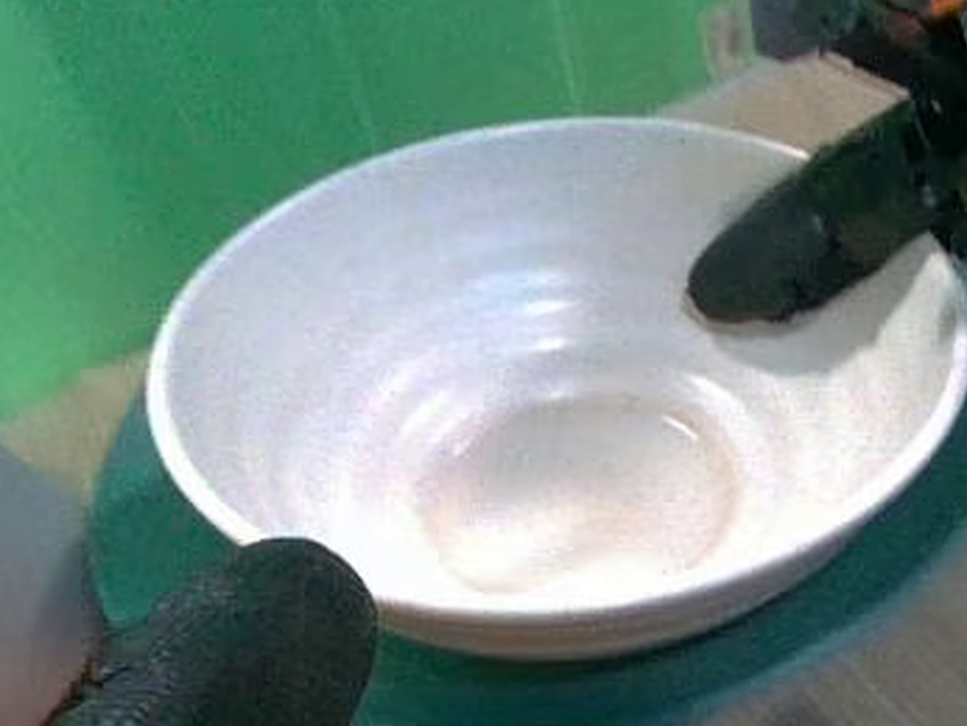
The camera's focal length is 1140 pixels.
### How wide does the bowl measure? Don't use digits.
one hundred fifty-three millimetres

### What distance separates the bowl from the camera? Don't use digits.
two hundred eighty-nine millimetres

